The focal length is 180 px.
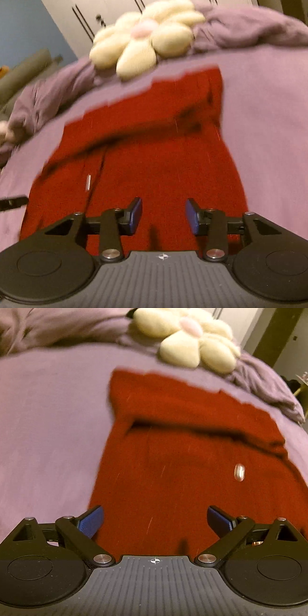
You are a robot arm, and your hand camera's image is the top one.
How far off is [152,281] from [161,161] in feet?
0.666

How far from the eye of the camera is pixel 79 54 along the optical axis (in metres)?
2.120

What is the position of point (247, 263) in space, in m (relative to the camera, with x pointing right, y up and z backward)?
(0.031, -0.037, -0.045)

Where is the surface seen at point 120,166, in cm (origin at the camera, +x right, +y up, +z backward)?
(-5.1, -1.9, -27.3)

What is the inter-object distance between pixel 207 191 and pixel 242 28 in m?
0.501

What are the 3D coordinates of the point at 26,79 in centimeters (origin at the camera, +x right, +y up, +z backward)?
(-126.1, 73.6, -129.0)

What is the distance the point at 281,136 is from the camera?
0.190 meters

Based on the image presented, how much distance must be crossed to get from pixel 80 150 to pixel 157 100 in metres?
0.191

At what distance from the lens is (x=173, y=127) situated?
0.913ft

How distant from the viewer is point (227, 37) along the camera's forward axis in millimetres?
416

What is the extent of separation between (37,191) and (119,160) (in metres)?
0.246

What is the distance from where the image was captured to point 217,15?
1.468 ft

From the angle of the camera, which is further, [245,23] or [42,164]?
[42,164]

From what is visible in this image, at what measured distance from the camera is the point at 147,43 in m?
0.595

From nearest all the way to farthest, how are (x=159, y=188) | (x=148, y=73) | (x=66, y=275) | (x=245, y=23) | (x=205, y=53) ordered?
(x=66, y=275) < (x=159, y=188) < (x=245, y=23) < (x=205, y=53) < (x=148, y=73)

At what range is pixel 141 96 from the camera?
0.405 meters

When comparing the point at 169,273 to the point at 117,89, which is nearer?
the point at 169,273

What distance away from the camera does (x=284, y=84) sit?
0.250 meters

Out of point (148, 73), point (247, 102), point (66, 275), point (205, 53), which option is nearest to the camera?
point (66, 275)

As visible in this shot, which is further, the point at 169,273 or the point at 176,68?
the point at 176,68

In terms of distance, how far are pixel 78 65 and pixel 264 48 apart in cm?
79.2

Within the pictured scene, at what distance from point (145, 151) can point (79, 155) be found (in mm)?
166

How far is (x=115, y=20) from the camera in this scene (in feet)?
5.485
